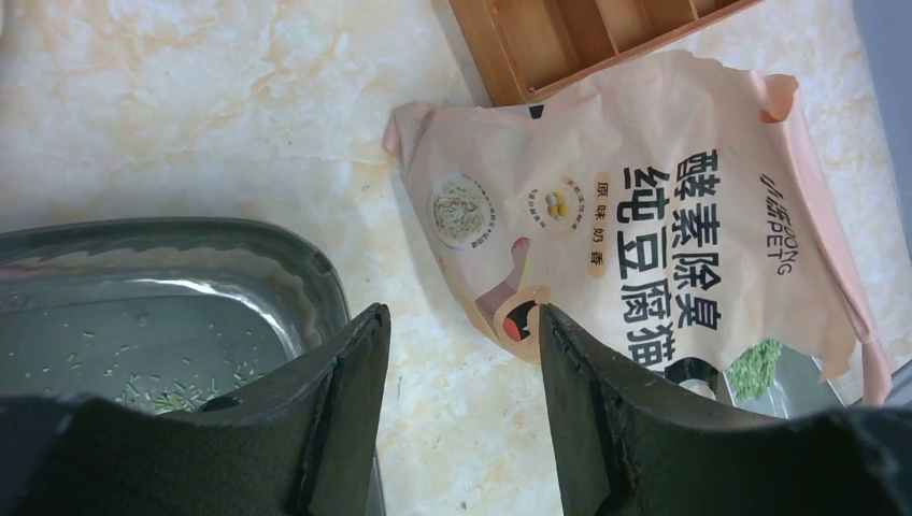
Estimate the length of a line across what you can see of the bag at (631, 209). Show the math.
Real size ~ 25.3 cm
Edges: (403, 181), (843, 235)
Size in the image = sqrt((843 - 403)**2 + (235 - 181)**2) = 443 px
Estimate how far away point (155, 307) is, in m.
0.305
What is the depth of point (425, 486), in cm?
37.8
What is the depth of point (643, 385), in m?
0.085
